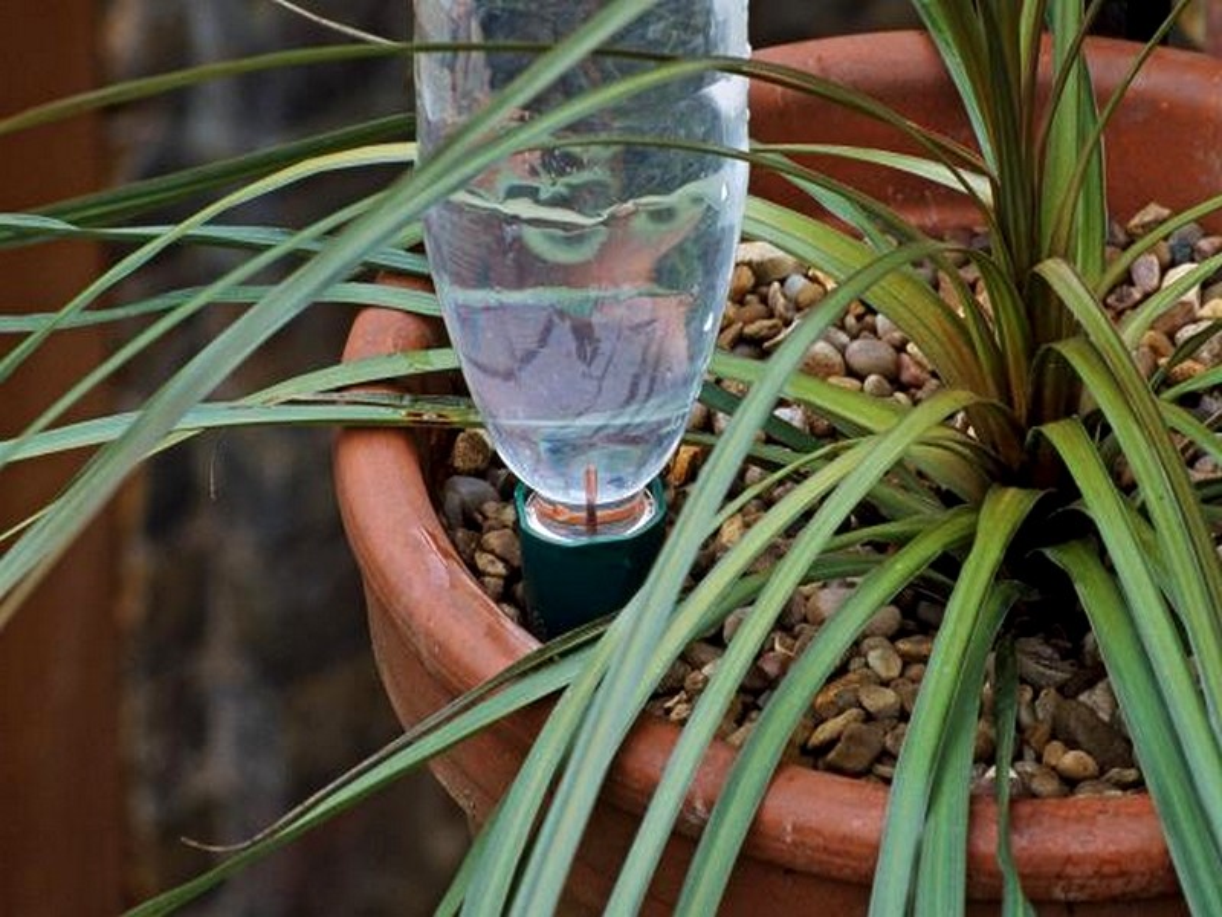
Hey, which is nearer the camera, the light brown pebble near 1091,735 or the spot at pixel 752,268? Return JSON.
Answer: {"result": "light brown pebble near 1091,735"}
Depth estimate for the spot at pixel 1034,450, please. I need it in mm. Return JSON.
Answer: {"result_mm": 892}
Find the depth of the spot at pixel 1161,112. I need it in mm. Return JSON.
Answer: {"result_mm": 1009}
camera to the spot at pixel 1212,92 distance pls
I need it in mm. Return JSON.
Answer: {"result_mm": 1001}
